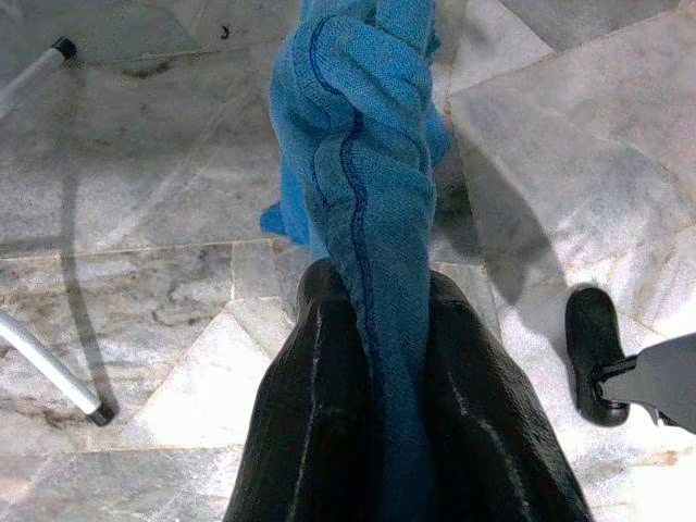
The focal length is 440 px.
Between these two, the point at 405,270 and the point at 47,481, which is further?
the point at 47,481

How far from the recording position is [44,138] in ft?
2.28

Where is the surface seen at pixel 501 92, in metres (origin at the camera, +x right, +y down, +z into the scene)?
(0.228, -0.253, 0.659)

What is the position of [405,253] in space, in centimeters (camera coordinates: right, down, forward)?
(0.9, -0.1, 7.5)

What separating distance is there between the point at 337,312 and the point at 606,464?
72.8 centimetres

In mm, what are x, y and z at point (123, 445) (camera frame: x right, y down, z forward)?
(-345, 281, 667)

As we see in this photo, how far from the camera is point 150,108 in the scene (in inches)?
26.99

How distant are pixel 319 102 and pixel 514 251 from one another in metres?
0.60

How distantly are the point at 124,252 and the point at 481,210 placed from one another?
1.798 feet

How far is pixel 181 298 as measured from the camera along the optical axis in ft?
2.20

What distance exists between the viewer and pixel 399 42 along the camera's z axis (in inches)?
3.98

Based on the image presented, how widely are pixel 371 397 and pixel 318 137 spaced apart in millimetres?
65

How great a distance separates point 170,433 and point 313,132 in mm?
680

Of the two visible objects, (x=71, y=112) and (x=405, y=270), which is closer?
(x=405, y=270)

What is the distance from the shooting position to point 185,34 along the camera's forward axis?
689 mm

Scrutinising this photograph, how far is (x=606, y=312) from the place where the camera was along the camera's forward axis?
24.07 inches

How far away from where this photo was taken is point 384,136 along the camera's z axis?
9.4cm

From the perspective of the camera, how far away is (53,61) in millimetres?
672

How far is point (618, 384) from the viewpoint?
535 millimetres

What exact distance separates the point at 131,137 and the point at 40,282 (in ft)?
0.88
